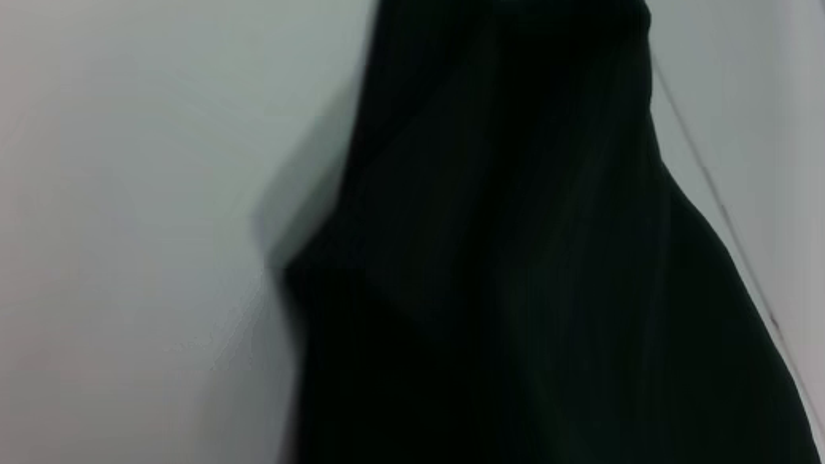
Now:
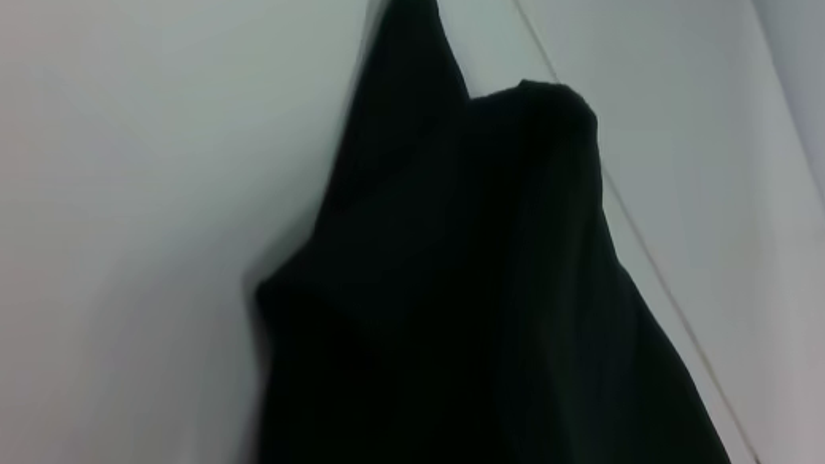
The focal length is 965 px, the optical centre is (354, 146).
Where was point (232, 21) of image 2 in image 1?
out of view
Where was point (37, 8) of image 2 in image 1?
out of view
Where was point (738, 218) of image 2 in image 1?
[761, 79]
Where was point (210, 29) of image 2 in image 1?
out of view
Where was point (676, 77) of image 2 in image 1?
out of view
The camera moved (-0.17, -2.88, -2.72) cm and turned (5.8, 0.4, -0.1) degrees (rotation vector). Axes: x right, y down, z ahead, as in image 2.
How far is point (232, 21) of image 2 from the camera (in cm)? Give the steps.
In image 1: out of view, so can't triangulate
Estimated depth: about 21.5 cm
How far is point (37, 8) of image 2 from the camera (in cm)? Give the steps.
In image 1: out of view, so can't triangulate
Estimated depth: about 16.6 cm
